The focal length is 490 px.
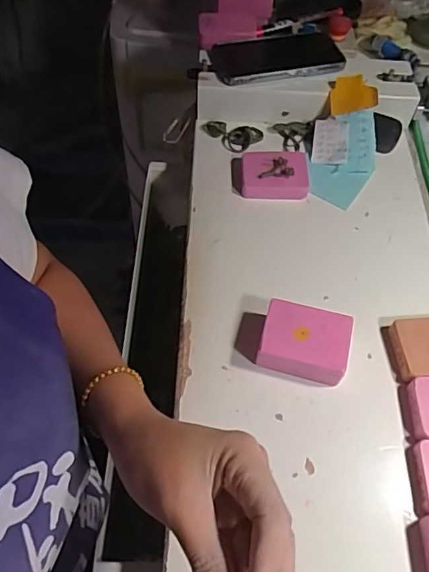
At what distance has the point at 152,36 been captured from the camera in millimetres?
809

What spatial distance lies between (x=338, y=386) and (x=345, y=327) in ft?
0.168

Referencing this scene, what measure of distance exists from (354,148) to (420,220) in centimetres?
10.9

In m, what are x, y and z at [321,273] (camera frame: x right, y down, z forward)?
(0.104, -0.012, 0.468)

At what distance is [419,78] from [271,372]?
0.440m

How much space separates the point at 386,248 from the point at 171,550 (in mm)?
341

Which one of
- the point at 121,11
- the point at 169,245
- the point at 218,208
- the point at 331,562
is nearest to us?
the point at 331,562

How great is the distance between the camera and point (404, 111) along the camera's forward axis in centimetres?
55.4

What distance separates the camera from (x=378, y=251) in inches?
19.34

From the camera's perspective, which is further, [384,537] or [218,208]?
[218,208]

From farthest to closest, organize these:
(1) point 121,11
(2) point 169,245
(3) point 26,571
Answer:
(1) point 121,11
(2) point 169,245
(3) point 26,571

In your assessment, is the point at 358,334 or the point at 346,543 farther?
the point at 358,334

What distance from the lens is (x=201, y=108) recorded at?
1.900 feet

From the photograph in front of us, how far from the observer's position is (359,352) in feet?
1.399

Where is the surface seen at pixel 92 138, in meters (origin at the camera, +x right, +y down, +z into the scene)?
(-0.364, -0.441, 1.463)

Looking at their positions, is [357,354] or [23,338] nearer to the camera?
[23,338]

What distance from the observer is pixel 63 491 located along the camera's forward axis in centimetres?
29.6

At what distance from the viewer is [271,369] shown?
0.417m

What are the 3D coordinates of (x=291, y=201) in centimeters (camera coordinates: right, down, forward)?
(8.3, -9.0, 51.9)

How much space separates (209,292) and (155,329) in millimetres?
117

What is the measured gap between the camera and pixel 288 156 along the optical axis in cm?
53.0

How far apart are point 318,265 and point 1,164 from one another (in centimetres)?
29.0

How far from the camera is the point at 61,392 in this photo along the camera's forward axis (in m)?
0.307
